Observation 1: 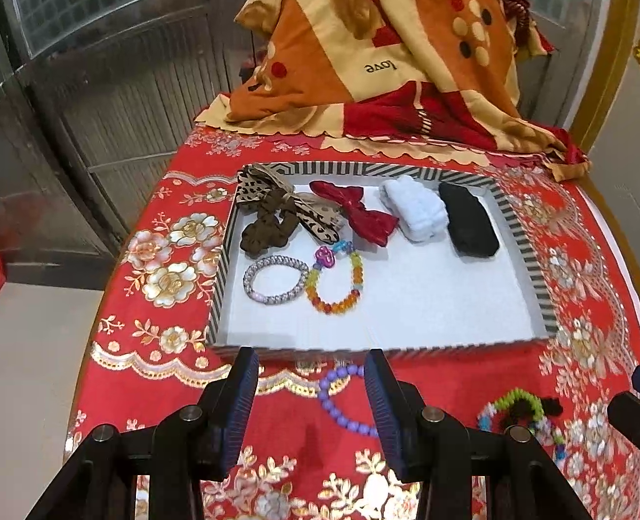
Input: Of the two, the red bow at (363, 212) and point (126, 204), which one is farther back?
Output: point (126, 204)
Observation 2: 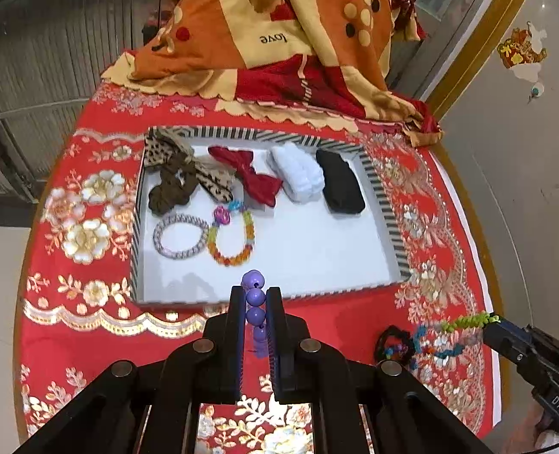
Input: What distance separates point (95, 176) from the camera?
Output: 28.5 cm
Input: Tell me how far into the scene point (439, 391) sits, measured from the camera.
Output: 28.8 cm
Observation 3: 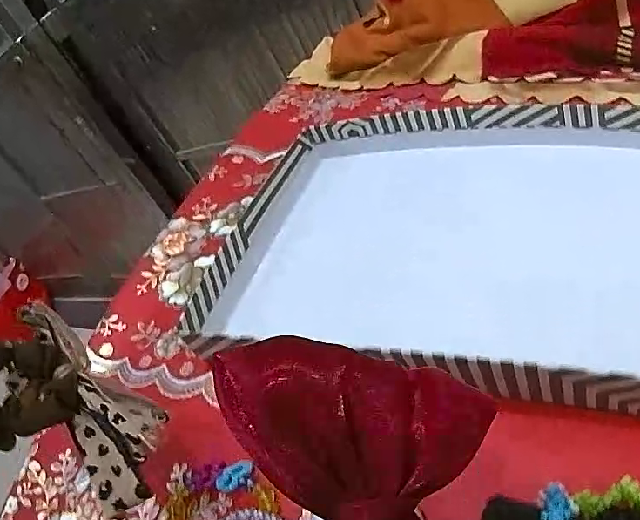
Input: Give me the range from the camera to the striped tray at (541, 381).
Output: 22.5 cm
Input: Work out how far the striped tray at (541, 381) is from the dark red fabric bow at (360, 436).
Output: 14.3 cm
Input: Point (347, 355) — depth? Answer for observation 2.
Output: 28.0 cm
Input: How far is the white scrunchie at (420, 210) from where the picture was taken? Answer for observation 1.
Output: 31.3 cm
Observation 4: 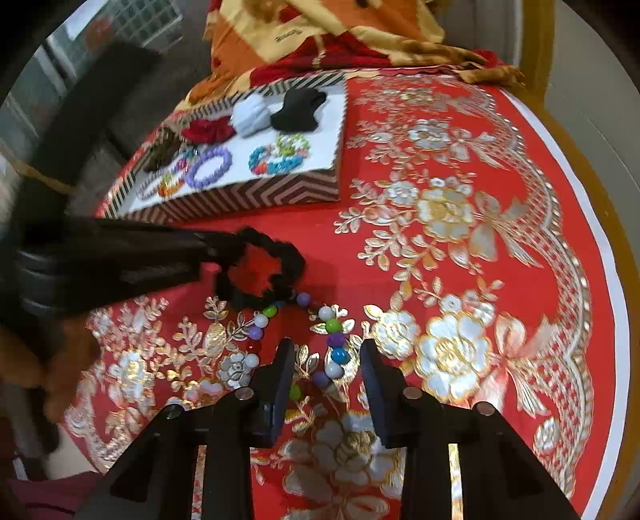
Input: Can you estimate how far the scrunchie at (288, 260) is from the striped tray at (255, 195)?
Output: 7.1 cm
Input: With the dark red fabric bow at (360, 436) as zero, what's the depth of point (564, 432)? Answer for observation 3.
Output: 11.2 cm
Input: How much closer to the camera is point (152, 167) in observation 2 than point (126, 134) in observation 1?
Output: 46.4 cm
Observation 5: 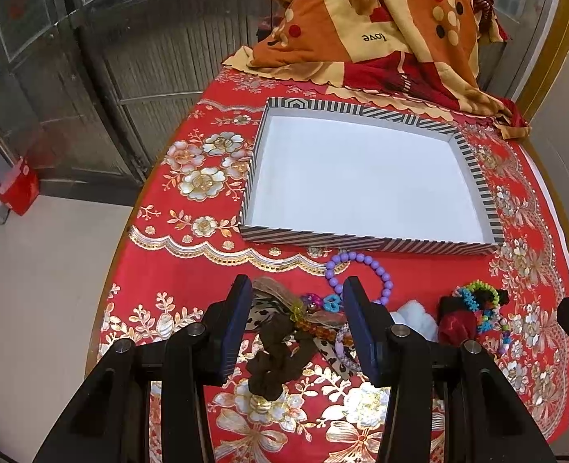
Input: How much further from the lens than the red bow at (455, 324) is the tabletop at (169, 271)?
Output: 8.3 cm
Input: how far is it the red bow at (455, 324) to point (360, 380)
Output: 10.4 cm
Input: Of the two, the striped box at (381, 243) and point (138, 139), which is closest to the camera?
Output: the striped box at (381, 243)
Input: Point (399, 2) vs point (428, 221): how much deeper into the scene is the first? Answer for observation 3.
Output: 20.1 cm
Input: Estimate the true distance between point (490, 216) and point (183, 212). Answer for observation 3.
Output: 29.8 cm
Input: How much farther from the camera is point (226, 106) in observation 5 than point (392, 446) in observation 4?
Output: 33.6 cm
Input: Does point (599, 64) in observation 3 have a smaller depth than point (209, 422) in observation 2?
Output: nope
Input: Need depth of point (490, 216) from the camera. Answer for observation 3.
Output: 35.3 cm
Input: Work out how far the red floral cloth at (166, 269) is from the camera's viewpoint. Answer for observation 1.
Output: 30.8 cm
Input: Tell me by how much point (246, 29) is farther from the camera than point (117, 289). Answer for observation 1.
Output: 26.1 cm
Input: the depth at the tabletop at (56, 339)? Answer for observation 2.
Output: 18.4 cm
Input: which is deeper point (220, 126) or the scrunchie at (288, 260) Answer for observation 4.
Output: point (220, 126)
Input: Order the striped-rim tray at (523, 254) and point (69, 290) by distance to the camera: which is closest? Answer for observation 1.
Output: the striped-rim tray at (523, 254)
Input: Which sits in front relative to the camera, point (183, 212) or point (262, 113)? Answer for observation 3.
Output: point (183, 212)
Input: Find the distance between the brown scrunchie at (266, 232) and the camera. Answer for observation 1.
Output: 30.2 cm
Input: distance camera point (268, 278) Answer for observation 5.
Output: 23.8 cm
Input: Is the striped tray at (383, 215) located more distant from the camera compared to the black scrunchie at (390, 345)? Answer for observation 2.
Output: yep
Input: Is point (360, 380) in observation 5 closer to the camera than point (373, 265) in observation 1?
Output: yep
